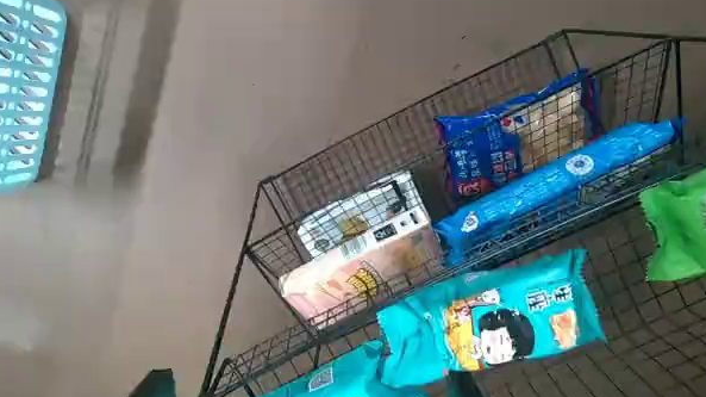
Sideways adjustment for the boxed snack at column 357, row 247, in centimeters?

2.4 cm to the right

what depth is the boxed snack at column 357, row 247 at
Use centimeters.

43.1 cm

